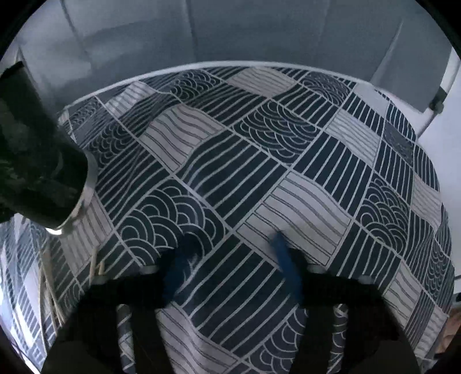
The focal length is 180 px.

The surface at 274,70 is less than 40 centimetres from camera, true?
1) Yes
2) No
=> 1
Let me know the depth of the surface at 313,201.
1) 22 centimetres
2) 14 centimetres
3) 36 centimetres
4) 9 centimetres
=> 2
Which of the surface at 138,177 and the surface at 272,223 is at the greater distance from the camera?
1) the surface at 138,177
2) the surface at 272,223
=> 1
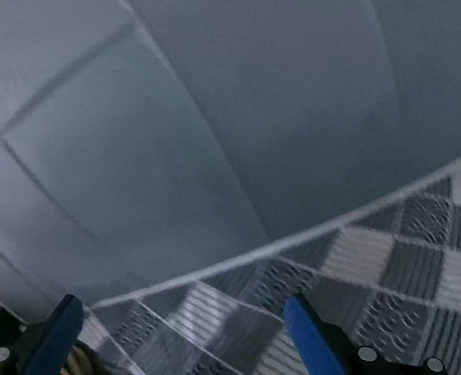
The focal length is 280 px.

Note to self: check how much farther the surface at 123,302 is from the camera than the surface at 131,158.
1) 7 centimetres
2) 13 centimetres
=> 2
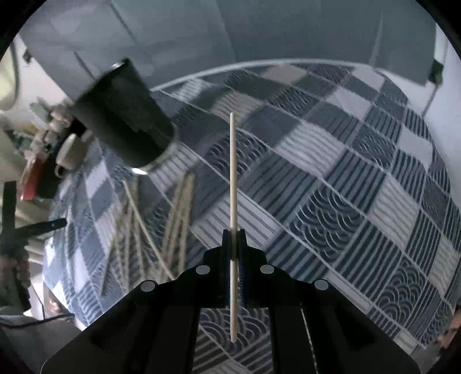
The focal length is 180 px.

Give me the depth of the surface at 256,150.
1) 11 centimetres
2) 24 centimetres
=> 2
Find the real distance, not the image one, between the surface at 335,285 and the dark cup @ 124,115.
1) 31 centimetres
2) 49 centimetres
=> 1
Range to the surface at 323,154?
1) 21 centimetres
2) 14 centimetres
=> 1
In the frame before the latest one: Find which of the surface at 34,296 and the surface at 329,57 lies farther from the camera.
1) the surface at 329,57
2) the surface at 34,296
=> 2
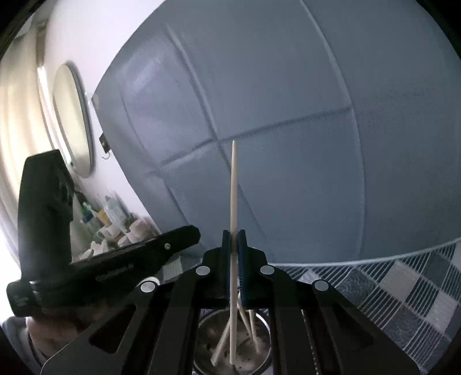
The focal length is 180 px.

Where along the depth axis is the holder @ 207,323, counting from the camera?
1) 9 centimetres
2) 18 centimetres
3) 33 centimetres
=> 2
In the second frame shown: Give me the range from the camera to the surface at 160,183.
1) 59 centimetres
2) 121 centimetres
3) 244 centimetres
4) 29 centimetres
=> 4
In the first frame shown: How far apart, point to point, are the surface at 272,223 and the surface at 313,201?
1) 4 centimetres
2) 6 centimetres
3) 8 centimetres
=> 1
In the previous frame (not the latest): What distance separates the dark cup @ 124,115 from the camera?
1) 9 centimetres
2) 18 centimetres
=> 2
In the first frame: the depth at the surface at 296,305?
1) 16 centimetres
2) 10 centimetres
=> 2
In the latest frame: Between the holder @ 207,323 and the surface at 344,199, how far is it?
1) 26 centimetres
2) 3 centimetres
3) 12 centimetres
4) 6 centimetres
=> 1
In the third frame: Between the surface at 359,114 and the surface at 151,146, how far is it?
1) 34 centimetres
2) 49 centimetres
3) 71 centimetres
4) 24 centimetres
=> 1
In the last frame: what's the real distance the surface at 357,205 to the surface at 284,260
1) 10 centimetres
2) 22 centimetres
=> 2
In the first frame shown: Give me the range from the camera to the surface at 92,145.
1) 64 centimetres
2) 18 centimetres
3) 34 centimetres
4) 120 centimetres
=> 2
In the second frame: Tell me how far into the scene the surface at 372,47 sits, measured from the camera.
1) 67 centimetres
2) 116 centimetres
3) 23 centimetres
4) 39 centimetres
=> 3
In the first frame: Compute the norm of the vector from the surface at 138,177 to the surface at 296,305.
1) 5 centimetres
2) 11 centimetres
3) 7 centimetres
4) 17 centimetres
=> 4
